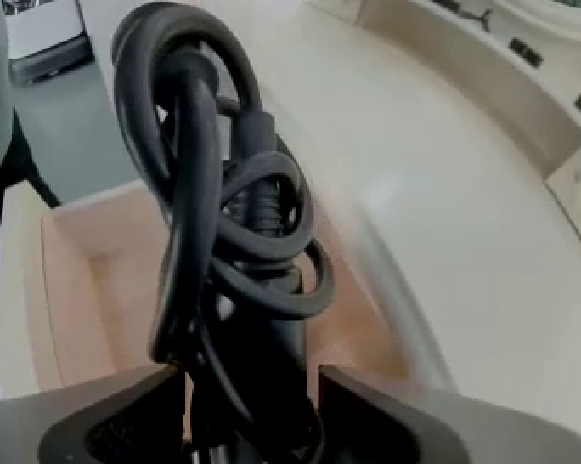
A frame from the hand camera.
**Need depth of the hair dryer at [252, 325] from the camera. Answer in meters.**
The camera is 0.08 meters from the hair dryer at [252, 325].

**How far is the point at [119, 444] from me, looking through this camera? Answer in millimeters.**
Maybe 45 millimeters.

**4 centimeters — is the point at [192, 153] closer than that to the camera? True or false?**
False

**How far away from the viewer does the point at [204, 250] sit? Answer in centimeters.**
Maybe 6 centimeters.

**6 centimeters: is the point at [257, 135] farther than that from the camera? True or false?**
True

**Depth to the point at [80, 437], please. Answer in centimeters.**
About 3 centimeters from the camera.

